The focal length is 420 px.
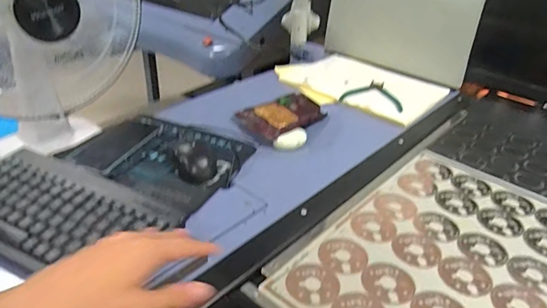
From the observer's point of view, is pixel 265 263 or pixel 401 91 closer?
pixel 265 263

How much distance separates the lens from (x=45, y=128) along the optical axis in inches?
41.92

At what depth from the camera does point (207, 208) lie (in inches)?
22.07

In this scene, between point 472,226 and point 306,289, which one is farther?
point 472,226

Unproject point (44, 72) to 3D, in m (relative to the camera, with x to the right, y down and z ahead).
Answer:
(-0.557, -0.198, 1.043)

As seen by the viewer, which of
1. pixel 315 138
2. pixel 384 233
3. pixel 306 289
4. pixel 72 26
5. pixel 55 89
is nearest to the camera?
pixel 306 289

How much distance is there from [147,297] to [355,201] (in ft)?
1.128

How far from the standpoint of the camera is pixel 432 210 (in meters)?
0.578

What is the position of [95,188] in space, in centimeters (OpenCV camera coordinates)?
(-22.4, 4.3, 53.9)

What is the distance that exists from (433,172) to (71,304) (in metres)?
0.538

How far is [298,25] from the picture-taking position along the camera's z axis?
1.077 meters

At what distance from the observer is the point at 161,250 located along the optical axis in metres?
0.348

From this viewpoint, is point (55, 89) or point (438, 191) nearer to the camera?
point (438, 191)

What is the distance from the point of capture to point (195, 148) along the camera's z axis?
0.638 m

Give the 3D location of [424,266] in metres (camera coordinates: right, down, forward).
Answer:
(0.176, 0.131, 0.491)

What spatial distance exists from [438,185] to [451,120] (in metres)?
0.241

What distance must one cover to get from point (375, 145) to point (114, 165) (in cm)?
42.5

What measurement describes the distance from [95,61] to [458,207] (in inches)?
35.85

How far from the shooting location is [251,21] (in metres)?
1.614

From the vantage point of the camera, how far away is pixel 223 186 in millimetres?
605

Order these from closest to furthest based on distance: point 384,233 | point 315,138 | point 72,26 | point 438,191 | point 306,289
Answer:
point 306,289 → point 384,233 → point 438,191 → point 315,138 → point 72,26

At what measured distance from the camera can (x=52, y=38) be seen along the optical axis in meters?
0.888

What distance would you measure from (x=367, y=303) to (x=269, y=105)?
18.92 inches
